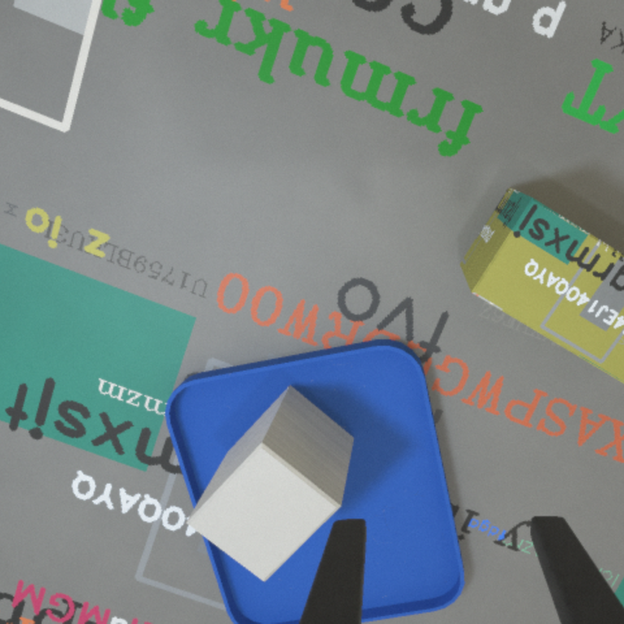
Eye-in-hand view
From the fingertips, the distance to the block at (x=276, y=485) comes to 151 millimeters.
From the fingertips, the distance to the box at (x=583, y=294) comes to 143 millimeters.
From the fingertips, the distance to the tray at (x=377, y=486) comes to 213 millimeters.
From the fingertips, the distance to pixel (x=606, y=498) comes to 238 millimeters.
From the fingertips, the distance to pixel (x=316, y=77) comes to 219 millimeters.
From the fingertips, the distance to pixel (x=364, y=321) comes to 192 millimeters.
